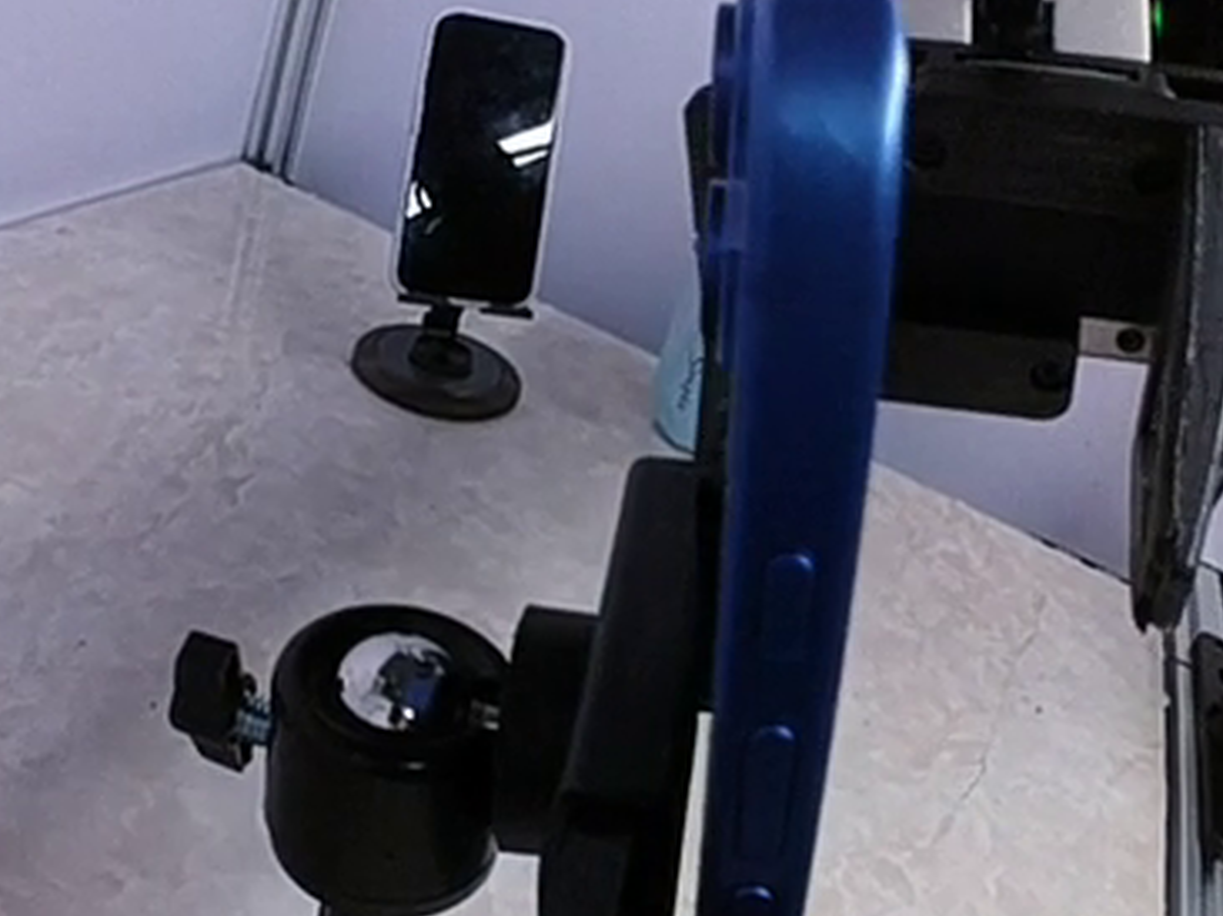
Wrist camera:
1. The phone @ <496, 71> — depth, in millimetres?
573 millimetres
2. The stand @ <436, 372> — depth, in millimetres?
626 millimetres
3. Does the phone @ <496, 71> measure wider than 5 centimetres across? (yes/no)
Yes
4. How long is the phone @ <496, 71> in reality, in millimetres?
145 millimetres
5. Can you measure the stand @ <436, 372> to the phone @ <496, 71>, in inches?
6.4 inches
